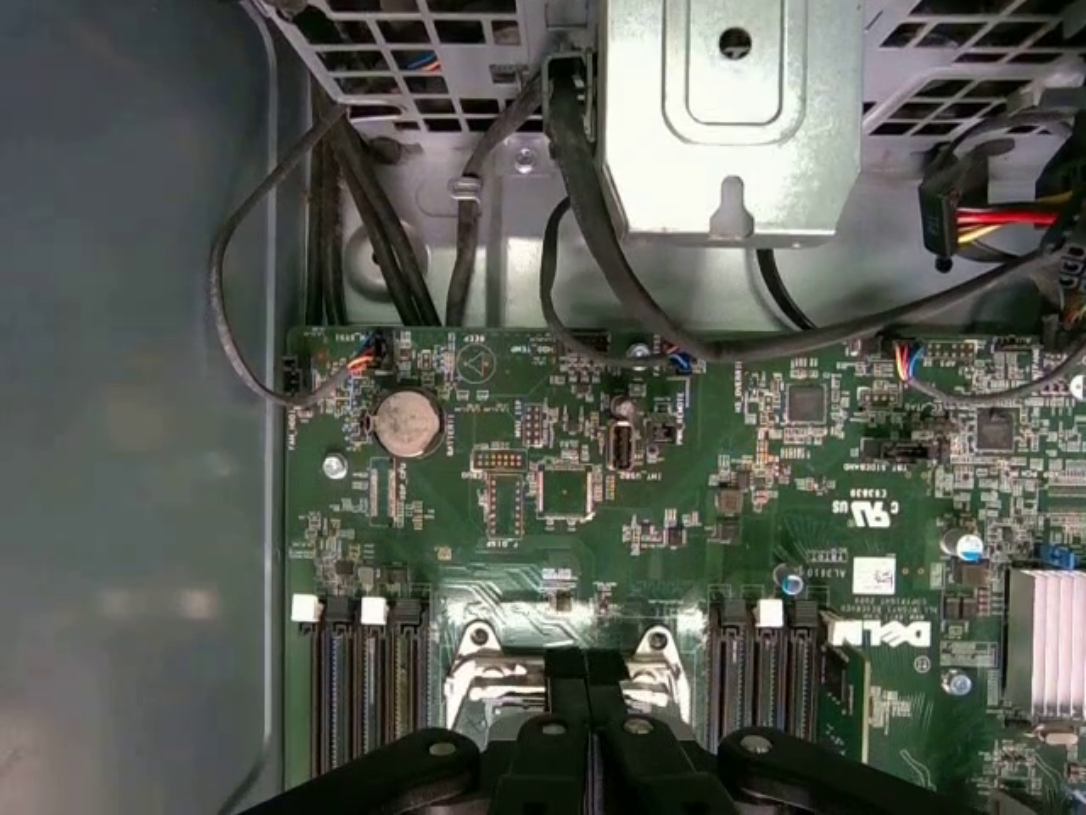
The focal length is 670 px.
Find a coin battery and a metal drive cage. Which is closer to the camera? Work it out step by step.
Coin battery: at (409, 427), depth ≈ 20.4 cm
Metal drive cage: at (730, 119), depth ≈ 12.5 cm
Comparison: 12.5 < 20.4
Answer: metal drive cage
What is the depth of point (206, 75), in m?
0.166
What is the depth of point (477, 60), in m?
0.167
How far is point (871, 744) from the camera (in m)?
0.208
